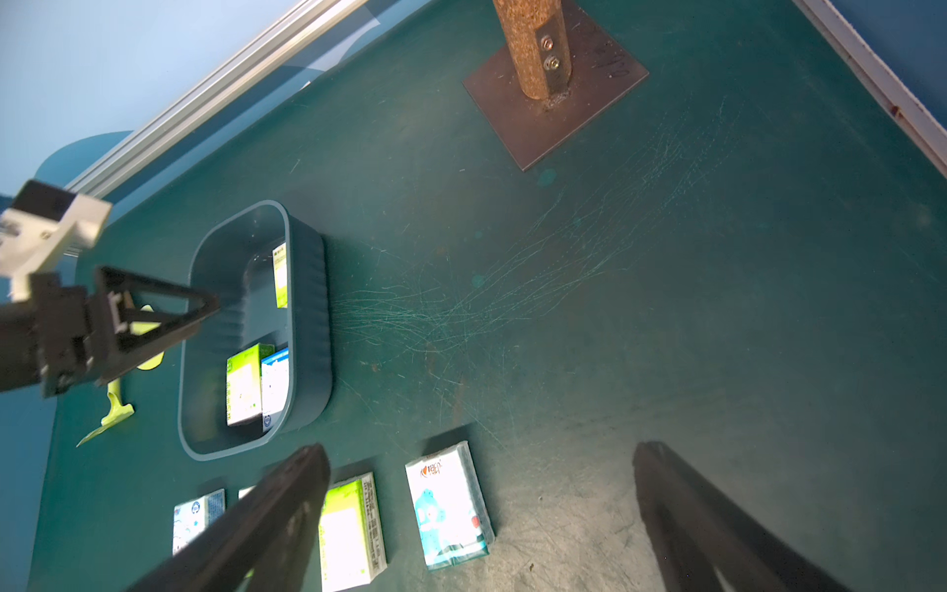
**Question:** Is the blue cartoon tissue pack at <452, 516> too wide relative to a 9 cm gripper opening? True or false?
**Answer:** False

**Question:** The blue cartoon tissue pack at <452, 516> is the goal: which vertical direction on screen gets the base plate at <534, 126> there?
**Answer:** Down

